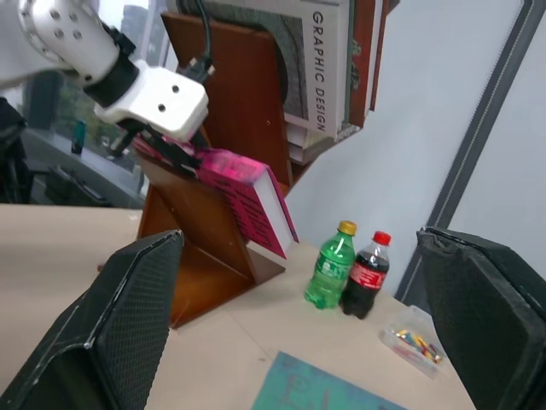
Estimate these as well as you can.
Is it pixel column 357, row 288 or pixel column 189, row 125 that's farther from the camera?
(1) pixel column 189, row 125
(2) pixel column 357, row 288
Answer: (2) pixel column 357, row 288
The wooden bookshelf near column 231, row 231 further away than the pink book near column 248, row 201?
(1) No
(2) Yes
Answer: (2) Yes
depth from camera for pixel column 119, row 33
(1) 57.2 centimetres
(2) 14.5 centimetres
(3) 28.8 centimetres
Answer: (3) 28.8 centimetres
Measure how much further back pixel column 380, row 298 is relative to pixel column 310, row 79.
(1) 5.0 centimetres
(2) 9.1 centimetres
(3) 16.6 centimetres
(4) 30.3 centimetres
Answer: (4) 30.3 centimetres
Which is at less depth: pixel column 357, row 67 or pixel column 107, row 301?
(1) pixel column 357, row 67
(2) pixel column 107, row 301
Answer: (2) pixel column 107, row 301
